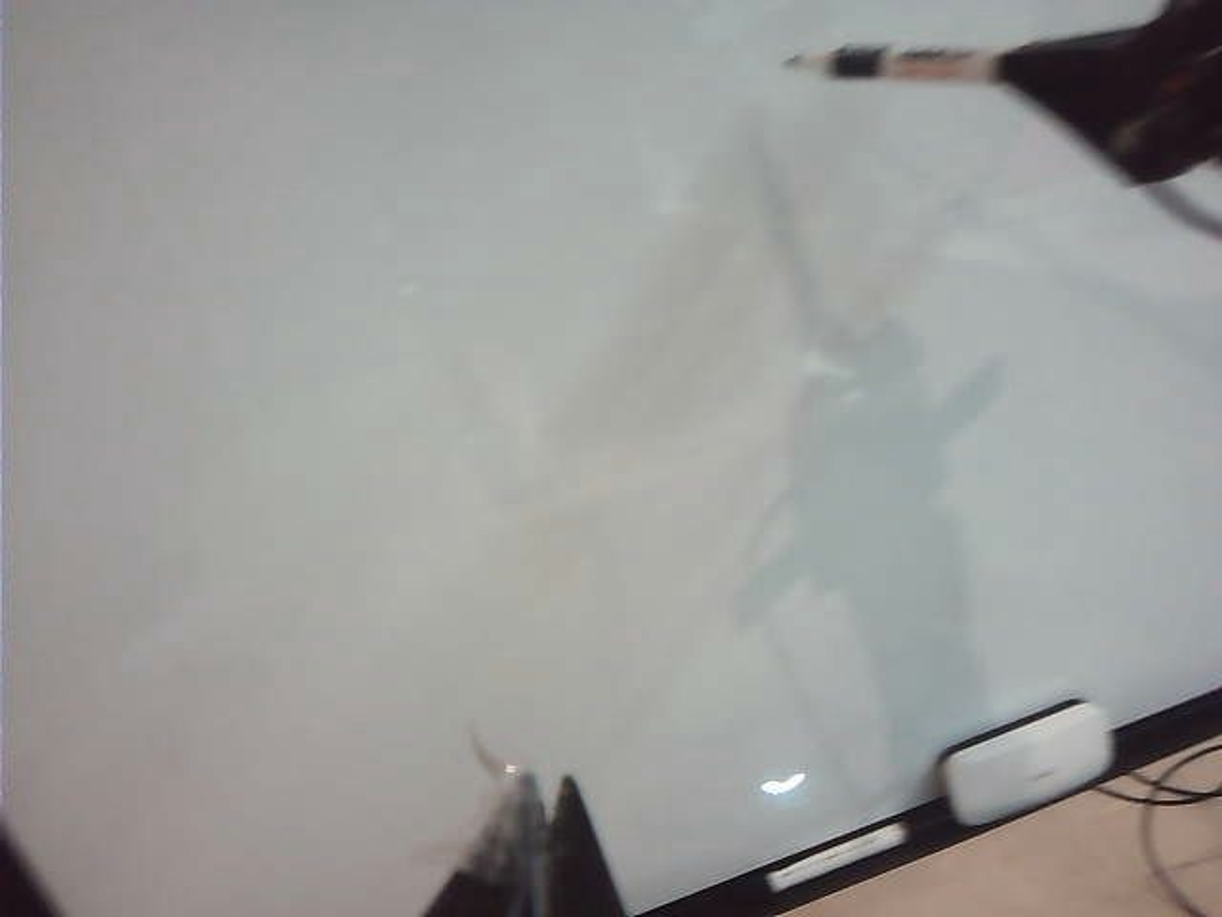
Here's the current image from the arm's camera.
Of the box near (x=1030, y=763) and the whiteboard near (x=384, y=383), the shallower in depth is the whiteboard.
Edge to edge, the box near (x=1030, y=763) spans 2.6 in.
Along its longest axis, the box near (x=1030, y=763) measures 5.5 in.
